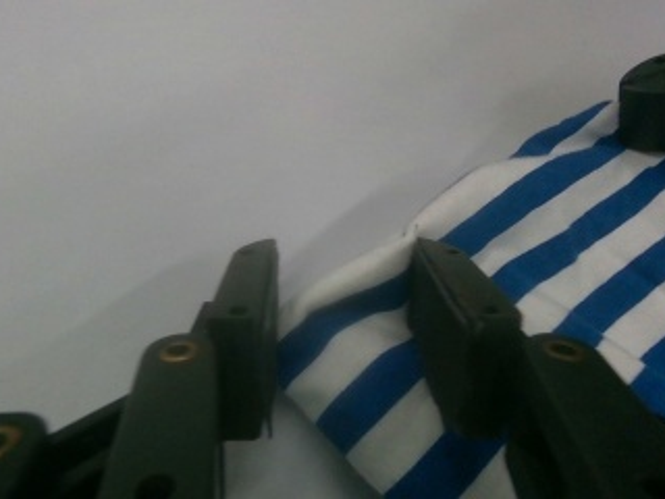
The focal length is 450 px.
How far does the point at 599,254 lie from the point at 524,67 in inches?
5.27

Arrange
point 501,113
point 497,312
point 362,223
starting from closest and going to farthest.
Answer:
point 497,312, point 362,223, point 501,113

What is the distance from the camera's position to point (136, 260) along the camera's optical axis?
11.3 centimetres

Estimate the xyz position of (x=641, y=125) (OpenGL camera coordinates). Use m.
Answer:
(0.092, 0.037, -0.140)

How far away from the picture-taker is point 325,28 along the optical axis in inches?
7.58

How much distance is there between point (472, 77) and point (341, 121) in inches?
2.94

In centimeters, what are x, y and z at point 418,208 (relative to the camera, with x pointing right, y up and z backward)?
(2.8, 1.3, -15.0)

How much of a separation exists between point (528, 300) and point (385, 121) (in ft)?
0.299

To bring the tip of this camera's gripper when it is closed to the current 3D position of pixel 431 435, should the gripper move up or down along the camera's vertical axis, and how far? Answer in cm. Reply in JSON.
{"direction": "down", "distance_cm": 2.7}

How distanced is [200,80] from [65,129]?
1.93 inches

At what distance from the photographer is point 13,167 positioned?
0.118m

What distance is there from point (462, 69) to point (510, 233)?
0.117 m

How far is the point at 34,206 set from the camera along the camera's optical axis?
0.113 m

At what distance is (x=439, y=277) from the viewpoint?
0.086 metres

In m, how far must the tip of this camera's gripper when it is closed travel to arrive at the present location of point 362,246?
0.024

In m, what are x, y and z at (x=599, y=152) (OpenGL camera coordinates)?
(0.081, 0.029, -0.142)

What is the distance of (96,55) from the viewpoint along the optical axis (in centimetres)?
14.9

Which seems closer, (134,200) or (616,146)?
(134,200)

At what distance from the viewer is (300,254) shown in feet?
0.420

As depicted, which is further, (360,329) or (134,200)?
(134,200)

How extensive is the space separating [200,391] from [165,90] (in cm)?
12.1

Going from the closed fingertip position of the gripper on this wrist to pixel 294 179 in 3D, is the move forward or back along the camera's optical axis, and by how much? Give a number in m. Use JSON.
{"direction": "forward", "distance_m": 0.028}

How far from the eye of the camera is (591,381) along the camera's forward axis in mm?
64

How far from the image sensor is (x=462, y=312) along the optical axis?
76mm

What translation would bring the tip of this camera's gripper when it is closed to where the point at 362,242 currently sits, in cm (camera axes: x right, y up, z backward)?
(0.7, 0.9, -2.2)

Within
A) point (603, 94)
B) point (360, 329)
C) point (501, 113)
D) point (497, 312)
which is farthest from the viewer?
point (603, 94)
